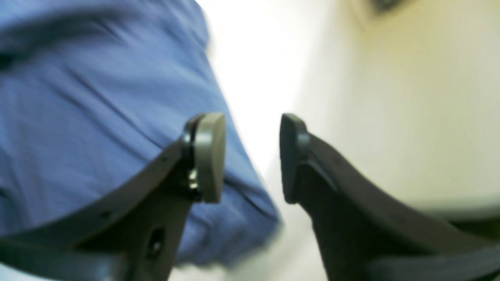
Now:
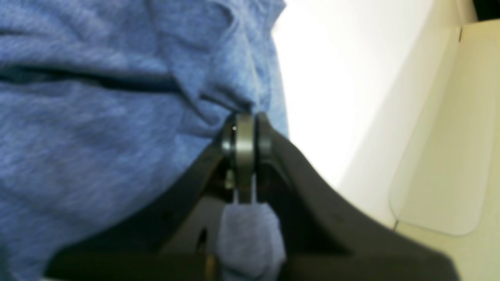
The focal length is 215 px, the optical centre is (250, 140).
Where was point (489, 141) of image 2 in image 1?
[383, 105]
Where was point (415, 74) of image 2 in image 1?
[328, 73]
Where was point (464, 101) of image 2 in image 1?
[369, 86]
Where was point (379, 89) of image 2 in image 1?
[299, 81]
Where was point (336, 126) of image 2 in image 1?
[270, 101]
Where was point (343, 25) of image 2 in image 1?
[264, 47]
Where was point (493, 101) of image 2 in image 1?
[384, 82]
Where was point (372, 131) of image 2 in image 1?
[299, 106]
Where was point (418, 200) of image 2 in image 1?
[347, 151]
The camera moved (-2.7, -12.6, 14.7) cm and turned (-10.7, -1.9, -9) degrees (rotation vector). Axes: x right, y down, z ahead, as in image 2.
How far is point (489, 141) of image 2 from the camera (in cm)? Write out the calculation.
Same point in image 1: (383, 105)
Lens distortion: too large to triangulate
Estimated depth ≈ 33.4 cm
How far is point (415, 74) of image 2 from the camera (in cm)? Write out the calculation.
Same point in image 1: (328, 73)
Lens distortion: small
Corrected for the turn = (328, 73) rotated by (10.7, 1.9, 9) degrees = (356, 40)
Disparity in x = 356 - 415 = -59 px
Pixels from centre = 356 - 250 = 106 px
Depth = (focal length · move right - pixels from centre · move ahead) / disparity = (215 · (-2.7) - 106 · 14.7) / (-59) = (-580.5 - 1558.2) / (-59) = -2138.7 / (-59) = 36.2 cm
